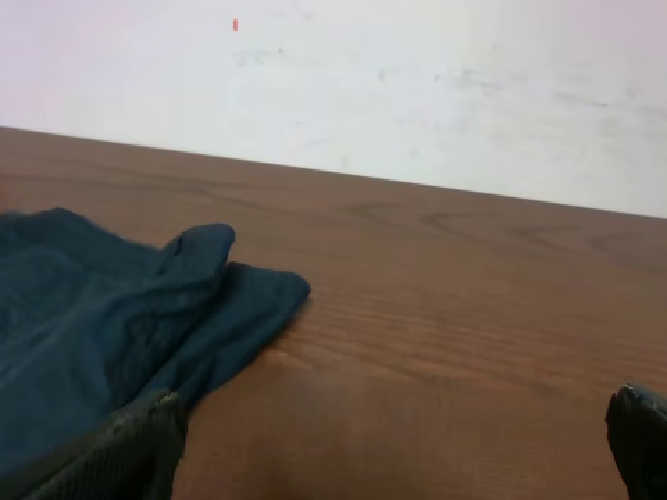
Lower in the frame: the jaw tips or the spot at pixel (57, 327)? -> the jaw tips
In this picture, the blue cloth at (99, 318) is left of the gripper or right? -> left
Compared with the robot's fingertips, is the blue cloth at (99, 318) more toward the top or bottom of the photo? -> top
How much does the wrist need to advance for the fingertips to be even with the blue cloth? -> 5.2 inches
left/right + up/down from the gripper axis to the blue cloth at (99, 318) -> left by 6.4 inches; down by 2.7 inches
